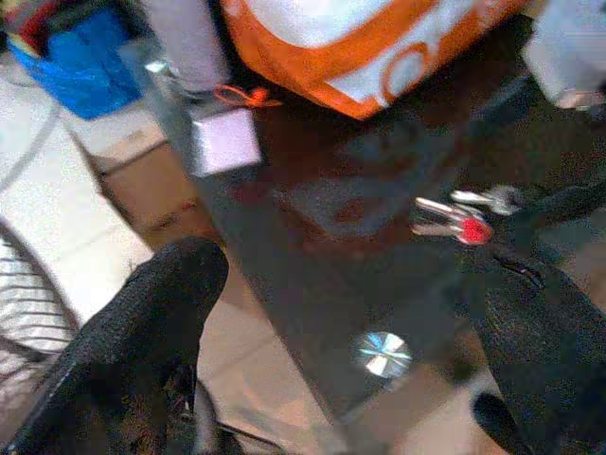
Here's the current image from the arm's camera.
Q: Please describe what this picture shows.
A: A tilted, somewhat blurry view shows a dark, glossy tabletop holding keys with a red item, a small shiny disc, a pale square object and an orange and white bag, with black gripper fingers in the foreground.
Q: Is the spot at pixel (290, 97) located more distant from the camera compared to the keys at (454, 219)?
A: yes
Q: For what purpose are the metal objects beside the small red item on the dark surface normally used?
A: They appear to be keys, which are normally used to open and close locks.
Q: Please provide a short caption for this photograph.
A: Gripper above a cluttered dark tabletop
